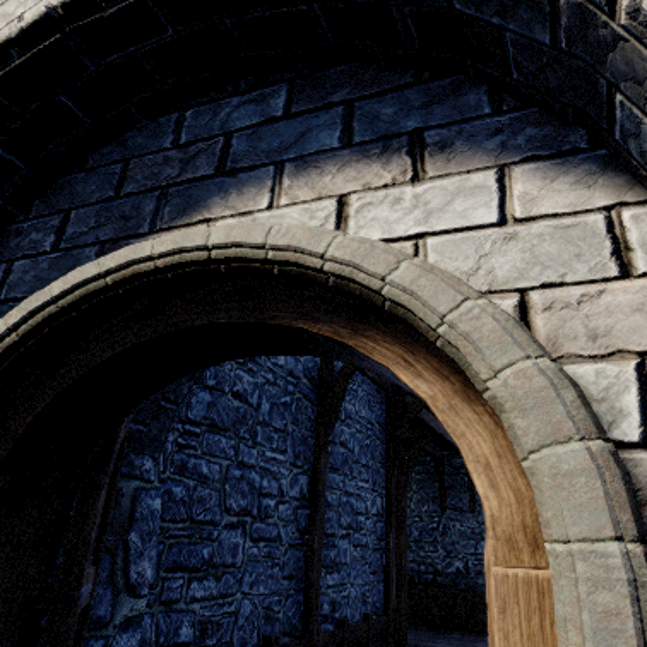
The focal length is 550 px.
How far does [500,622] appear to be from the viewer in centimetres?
116

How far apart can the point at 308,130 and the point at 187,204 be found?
499 mm

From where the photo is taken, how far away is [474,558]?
17.2 m

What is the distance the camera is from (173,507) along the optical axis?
4.98 meters

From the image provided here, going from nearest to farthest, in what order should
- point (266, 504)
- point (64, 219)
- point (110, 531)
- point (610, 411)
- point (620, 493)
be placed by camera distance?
point (620, 493) < point (610, 411) < point (64, 219) < point (110, 531) < point (266, 504)

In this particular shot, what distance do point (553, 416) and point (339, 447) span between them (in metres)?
7.59

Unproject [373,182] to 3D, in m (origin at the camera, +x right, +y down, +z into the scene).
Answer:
(0.15, -0.43, 1.61)

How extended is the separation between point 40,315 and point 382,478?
352 inches

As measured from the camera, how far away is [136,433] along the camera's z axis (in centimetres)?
333

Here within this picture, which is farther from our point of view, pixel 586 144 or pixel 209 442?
pixel 209 442

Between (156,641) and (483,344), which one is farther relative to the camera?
(156,641)

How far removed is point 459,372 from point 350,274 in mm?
369

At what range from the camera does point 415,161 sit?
1.58 meters

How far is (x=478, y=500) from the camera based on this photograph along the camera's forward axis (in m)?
17.7

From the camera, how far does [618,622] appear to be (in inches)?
36.0

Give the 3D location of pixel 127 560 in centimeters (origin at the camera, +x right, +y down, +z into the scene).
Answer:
(-110, 132, 324)

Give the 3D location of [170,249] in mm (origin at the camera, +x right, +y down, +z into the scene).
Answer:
(-464, -232, 1671)

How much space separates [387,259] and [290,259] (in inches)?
11.9

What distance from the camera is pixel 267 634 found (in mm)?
6202

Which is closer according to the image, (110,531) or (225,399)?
(110,531)

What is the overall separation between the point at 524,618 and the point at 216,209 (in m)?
1.43

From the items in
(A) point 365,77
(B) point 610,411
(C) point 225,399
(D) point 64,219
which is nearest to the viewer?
(B) point 610,411

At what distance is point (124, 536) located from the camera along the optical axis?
10.6 feet
